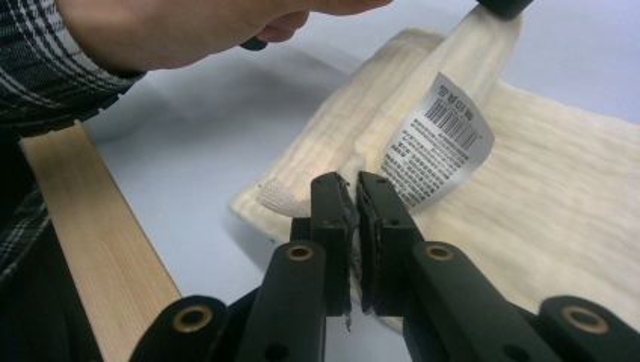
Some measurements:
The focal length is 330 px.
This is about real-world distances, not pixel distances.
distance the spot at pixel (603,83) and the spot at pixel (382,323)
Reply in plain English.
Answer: Measured point to point, the spot at pixel (603,83) and the spot at pixel (382,323) are 0.179 m apart.
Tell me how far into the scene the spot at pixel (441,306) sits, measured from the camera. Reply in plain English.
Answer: The camera is separated from the spot at pixel (441,306) by 0.055 m.
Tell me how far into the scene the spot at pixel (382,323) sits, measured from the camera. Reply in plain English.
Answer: From the lens, the spot at pixel (382,323) is about 0.136 m away.
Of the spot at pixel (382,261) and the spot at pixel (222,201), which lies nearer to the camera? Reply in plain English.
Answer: The nearer to the camera, of the spot at pixel (382,261) and the spot at pixel (222,201), is the spot at pixel (382,261).
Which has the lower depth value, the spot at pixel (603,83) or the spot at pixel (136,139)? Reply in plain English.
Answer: Between the spot at pixel (603,83) and the spot at pixel (136,139), the one that comes first in depth is the spot at pixel (603,83).
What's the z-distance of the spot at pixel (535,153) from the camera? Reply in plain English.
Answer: Looking through the camera, the spot at pixel (535,153) is about 0.166 m away.
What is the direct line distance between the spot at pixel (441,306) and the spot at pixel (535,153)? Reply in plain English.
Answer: From the spot at pixel (441,306) to the spot at pixel (535,153) it is 0.146 m.
